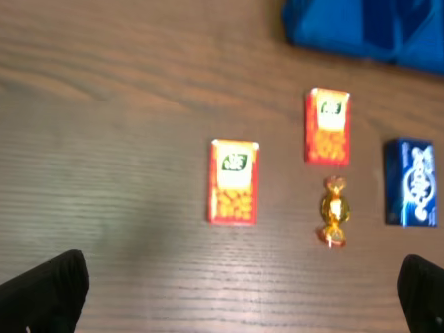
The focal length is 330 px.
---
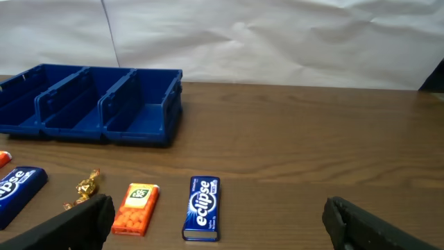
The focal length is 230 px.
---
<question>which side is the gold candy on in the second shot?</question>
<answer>left</answer>
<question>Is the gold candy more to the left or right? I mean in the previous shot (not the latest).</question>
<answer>right</answer>
